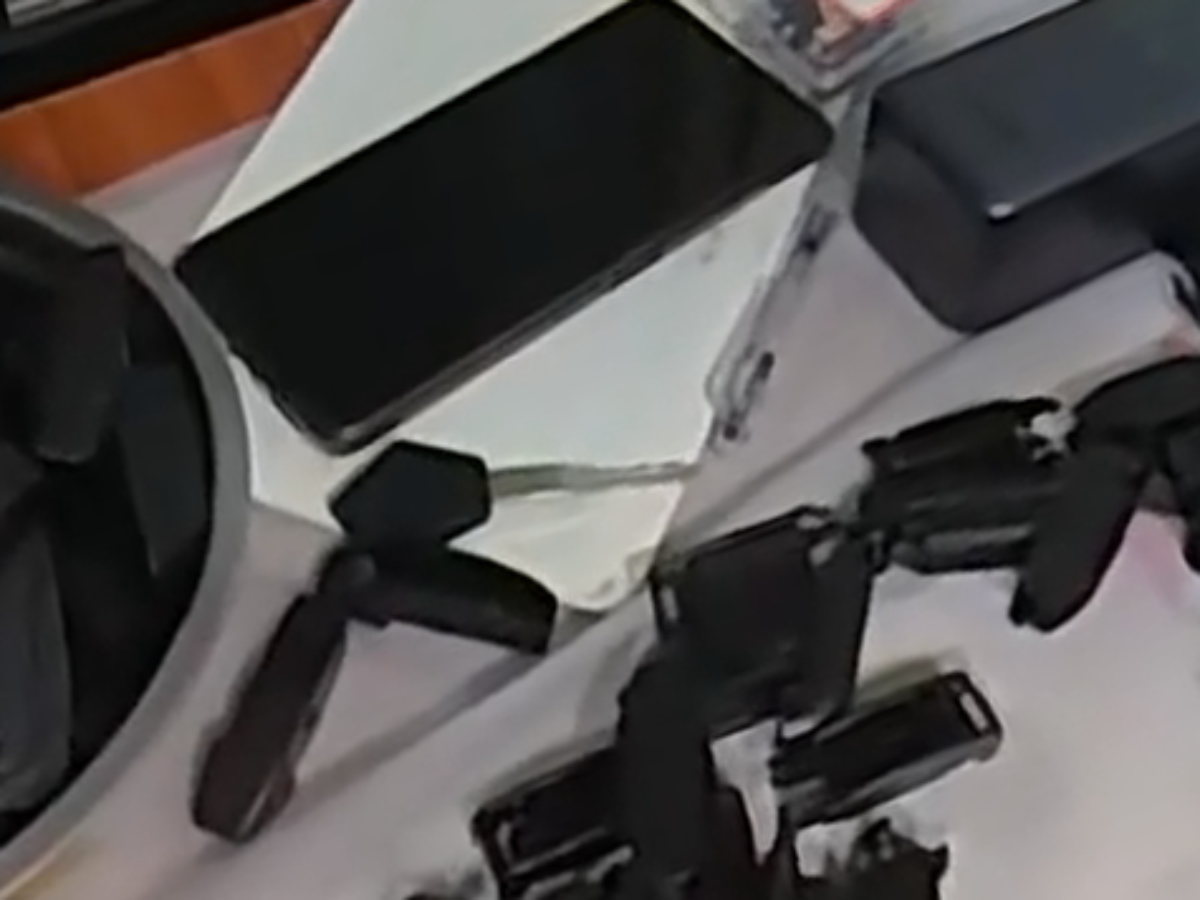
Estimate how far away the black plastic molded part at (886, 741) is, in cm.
41.9
